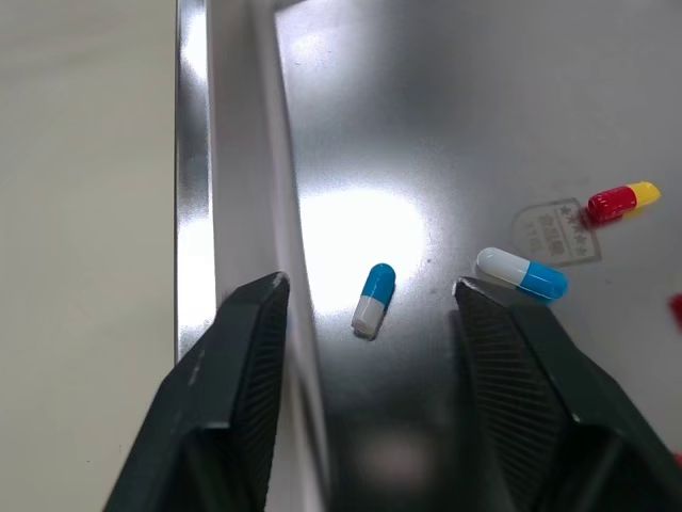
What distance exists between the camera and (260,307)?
8.9 cm

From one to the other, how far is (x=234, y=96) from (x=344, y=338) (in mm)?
81

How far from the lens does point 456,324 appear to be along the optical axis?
4.30 inches

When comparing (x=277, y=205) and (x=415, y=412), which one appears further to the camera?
(x=277, y=205)

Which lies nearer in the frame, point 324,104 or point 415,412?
point 415,412

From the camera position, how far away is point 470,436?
3.89 inches

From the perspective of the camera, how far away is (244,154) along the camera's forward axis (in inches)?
4.82

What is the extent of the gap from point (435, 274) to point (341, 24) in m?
0.104

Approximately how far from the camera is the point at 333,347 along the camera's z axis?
0.110m

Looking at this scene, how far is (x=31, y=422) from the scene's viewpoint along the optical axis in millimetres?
112

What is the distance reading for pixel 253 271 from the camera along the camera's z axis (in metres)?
0.108

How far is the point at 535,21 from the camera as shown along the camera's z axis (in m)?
0.147

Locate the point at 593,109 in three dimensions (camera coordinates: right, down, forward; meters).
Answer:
(0.081, -0.048, 0.131)

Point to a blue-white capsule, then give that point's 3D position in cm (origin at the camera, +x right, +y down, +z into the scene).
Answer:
[373,300], at (0.8, 1.1, 10.8)

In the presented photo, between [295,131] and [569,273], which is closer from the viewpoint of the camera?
[569,273]

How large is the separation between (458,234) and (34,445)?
0.423 ft

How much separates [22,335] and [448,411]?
12.3 centimetres

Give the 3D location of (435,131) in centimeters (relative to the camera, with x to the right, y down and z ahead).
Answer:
(3.0, -4.1, 13.2)
